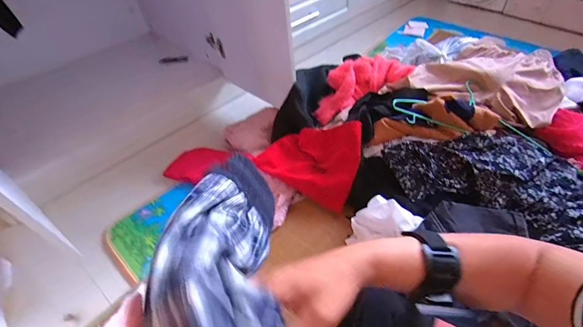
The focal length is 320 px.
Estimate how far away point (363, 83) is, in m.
0.960
